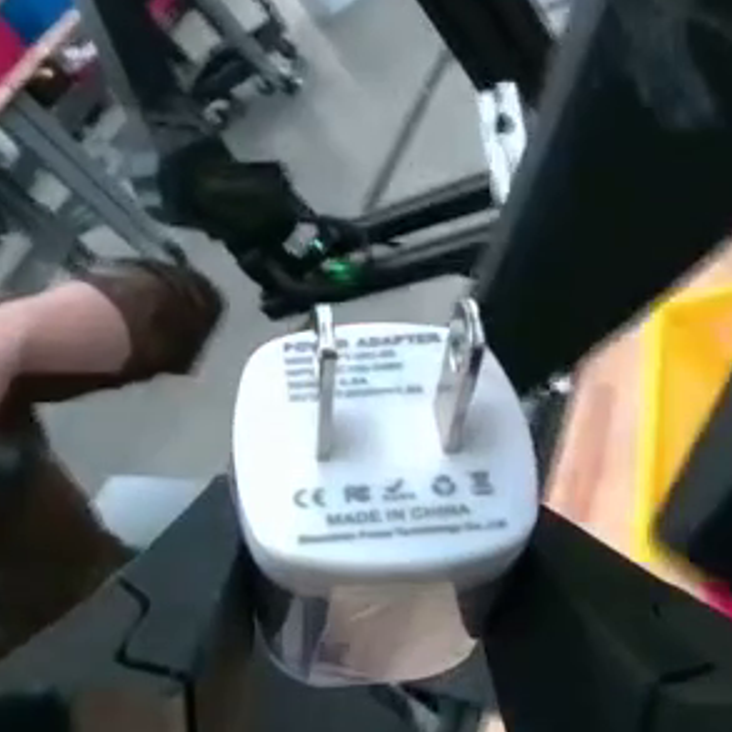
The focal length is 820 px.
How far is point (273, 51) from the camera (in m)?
3.832
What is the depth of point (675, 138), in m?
0.092
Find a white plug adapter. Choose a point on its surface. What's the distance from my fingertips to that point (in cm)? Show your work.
Where the fingertips would meet: at (371, 516), depth ≈ 10.9 cm
White plug adapter: at (385, 475), depth ≈ 7.9 cm
Forward = object depth − fingertip depth = 7.9 − 10.9 = -3.0 cm
Right of the fingertips ≈ -0.2 cm
Down from the fingertips ≈ -0.9 cm
Distance = √(forward² + right² + down²) = √((-3.0)² + (-0.2)² + (-0.9)²) = 3.1 cm
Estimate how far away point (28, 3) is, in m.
2.924
